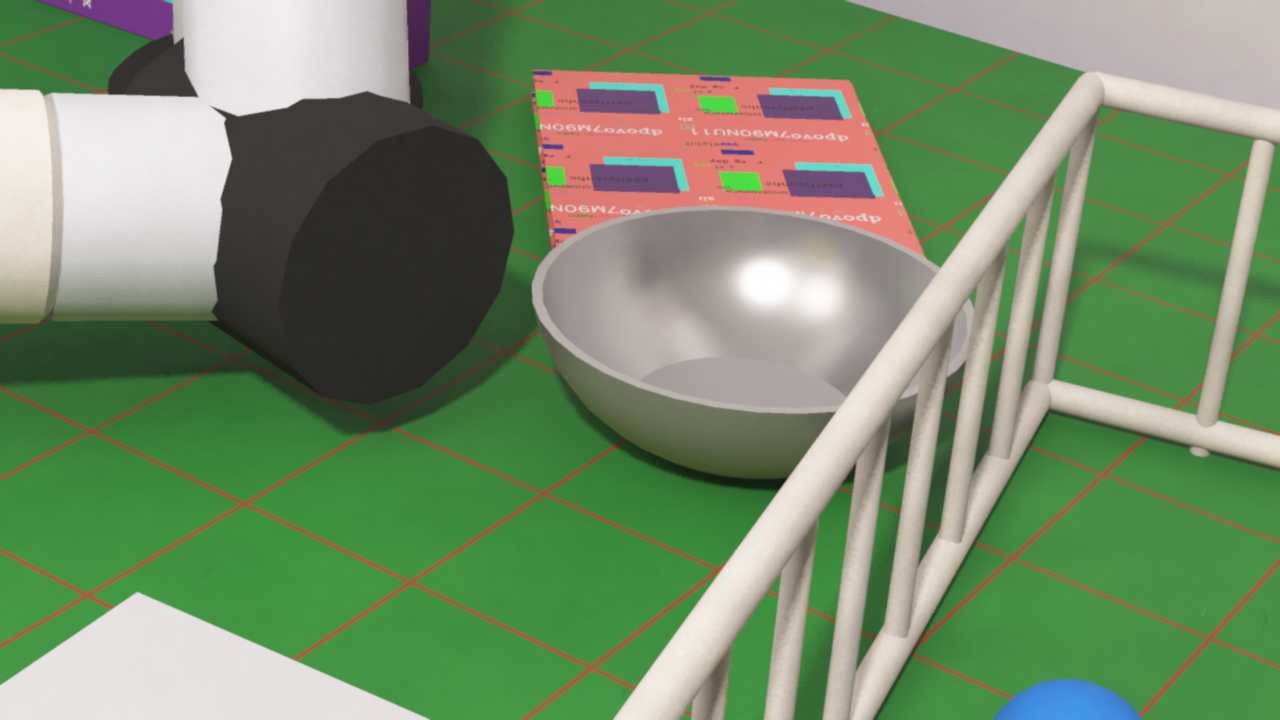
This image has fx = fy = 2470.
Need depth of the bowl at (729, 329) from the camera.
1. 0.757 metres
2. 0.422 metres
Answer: 1. 0.757 metres
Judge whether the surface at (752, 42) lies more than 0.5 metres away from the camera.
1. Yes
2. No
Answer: 1. Yes
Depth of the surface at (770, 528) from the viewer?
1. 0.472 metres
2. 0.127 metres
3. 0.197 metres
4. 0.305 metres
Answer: 1. 0.472 metres
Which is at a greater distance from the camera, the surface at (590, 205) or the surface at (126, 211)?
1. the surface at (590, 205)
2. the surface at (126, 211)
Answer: 1. the surface at (590, 205)
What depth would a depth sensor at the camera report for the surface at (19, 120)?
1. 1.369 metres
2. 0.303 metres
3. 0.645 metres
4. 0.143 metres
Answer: 3. 0.645 metres
